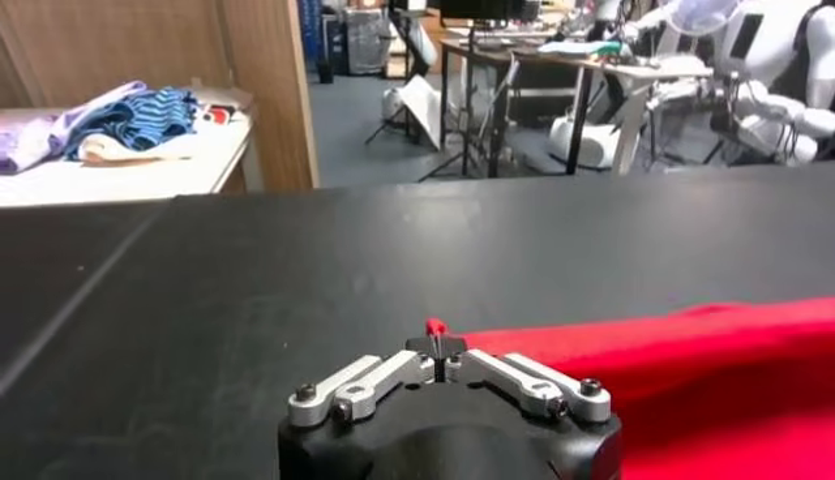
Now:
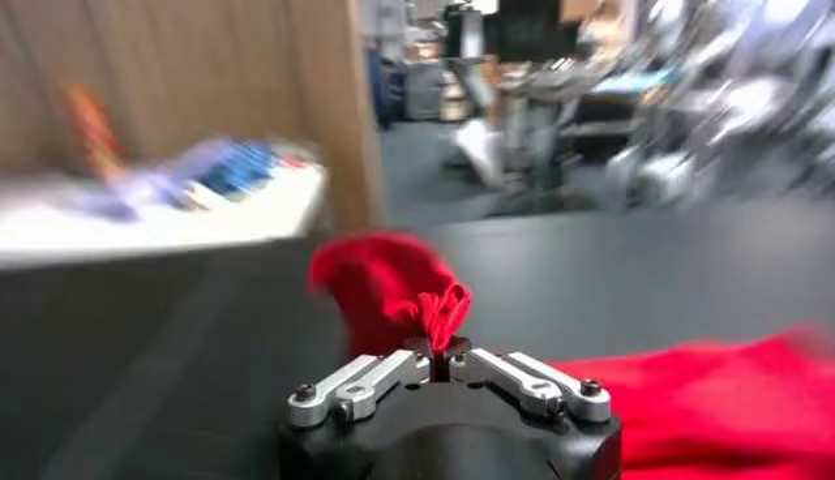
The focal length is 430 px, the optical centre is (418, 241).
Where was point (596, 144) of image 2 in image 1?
[534, 108]
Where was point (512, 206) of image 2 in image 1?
[451, 169]
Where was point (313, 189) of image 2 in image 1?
[241, 145]
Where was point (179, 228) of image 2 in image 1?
[79, 187]
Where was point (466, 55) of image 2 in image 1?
[410, 7]
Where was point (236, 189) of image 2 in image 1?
[150, 143]
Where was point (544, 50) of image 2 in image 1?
[493, 7]
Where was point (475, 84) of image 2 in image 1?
[419, 39]
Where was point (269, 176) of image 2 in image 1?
[189, 129]
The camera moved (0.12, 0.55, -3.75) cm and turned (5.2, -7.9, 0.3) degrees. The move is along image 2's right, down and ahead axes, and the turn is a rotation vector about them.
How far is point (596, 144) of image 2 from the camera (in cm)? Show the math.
Match in image 1: (534, 108)
Lens distortion: small
With the camera's turn undone = (534, 108) rotated by (-5.2, 7.9, -0.3) degrees = (596, 144)
Parallax in x = 596 - 596 = 0 px, too small to triangulate
Estimated depth ≈ 376.9 cm
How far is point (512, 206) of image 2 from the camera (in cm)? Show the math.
Match in image 1: (451, 169)
Lens distortion: small
With the camera's turn undone = (451, 169) rotated by (-5.2, 7.9, -0.3) degrees = (511, 207)
Parallax in x = 511 - 512 = -1 px, too small to triangulate
Estimated depth ≈ 286.1 cm
